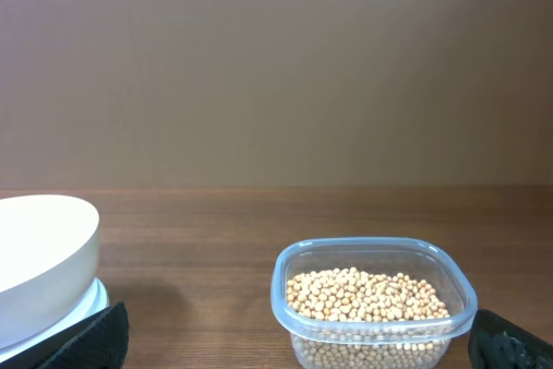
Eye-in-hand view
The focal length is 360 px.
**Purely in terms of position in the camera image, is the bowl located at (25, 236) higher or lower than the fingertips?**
The bowl located at (25, 236) is higher in the camera image.

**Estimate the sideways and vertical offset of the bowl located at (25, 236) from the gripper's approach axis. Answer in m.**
Go 0.280 metres left and 0.114 metres down.

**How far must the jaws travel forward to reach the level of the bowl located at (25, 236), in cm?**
Around 23.3 centimetres forward.

